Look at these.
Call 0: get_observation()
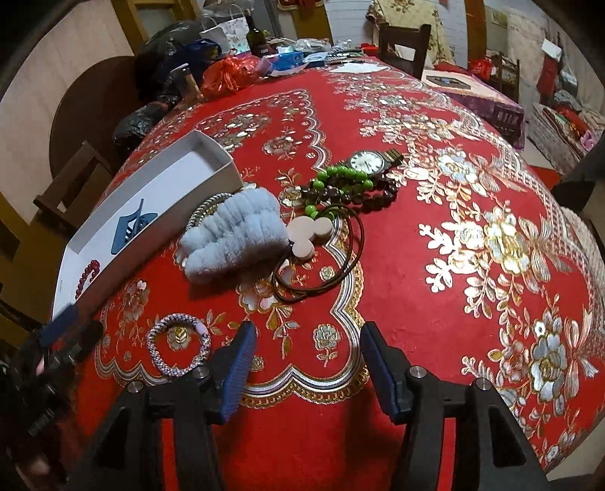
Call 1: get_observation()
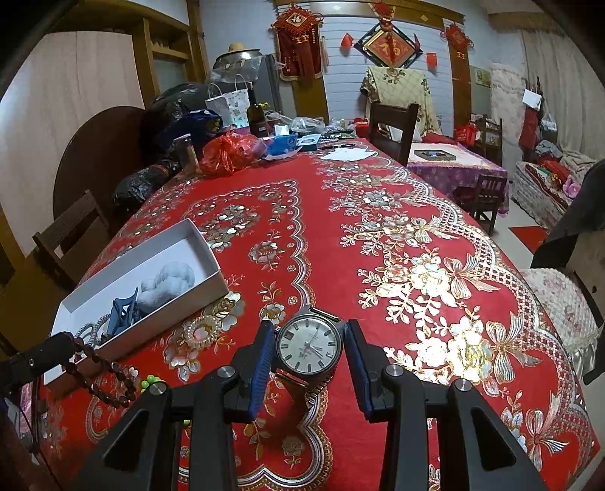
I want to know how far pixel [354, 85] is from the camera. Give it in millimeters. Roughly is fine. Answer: From the viewpoint of this photo, pixel [354, 85] is 2091 mm away.
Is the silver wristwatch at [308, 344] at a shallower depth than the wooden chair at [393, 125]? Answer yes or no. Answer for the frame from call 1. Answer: Yes.
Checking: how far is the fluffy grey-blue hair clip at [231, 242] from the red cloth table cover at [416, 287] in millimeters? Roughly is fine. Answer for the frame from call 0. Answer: The segment joining the fluffy grey-blue hair clip at [231, 242] and the red cloth table cover at [416, 287] has a length of 130 mm.
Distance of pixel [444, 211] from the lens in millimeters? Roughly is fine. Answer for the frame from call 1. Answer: From the lens, pixel [444, 211] is about 342 mm away.
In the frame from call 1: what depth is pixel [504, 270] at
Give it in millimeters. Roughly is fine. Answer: The range from the camera to pixel [504, 270] is 220 mm.
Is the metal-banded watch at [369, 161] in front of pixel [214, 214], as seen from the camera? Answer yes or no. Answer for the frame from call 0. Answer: No.
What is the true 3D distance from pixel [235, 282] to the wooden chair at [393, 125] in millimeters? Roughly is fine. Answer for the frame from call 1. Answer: Straight-line distance, pixel [235, 282] to the wooden chair at [393, 125]: 819 mm.
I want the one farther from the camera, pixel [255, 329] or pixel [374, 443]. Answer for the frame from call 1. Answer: Of pixel [255, 329] and pixel [374, 443], the more remote from the camera is pixel [255, 329].
